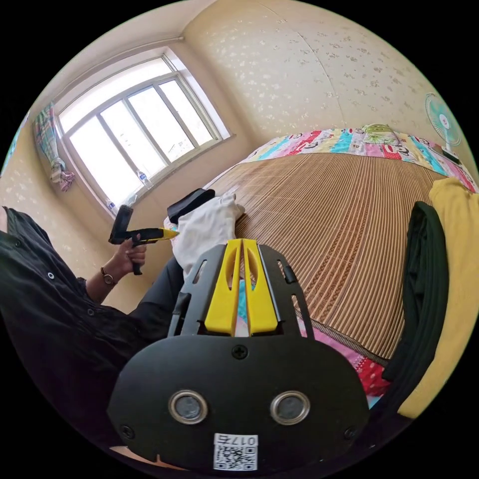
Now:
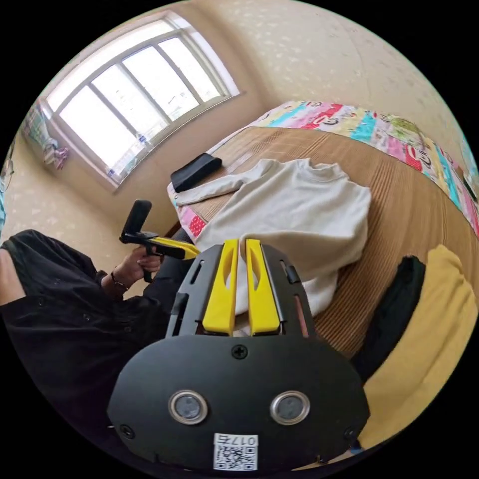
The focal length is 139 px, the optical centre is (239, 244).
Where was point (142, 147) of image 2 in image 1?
[142, 184]
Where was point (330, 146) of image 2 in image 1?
[312, 163]
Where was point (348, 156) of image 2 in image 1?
[330, 166]
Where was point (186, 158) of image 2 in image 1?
[183, 197]
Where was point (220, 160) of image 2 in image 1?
[213, 191]
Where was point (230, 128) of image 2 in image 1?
[223, 169]
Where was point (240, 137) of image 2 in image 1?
[231, 173]
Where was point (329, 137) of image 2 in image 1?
[310, 157]
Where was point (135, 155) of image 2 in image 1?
[136, 192]
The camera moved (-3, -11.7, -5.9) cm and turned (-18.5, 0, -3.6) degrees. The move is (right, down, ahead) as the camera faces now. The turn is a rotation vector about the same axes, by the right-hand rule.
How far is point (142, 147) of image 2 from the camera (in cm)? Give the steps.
In image 1: (142, 184)
Lens distortion: too large to triangulate
Estimated depth ~ 126.5 cm
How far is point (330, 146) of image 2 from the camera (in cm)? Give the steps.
In image 1: (312, 163)
Lens distortion: too large to triangulate
Estimated depth ~ 59.1 cm
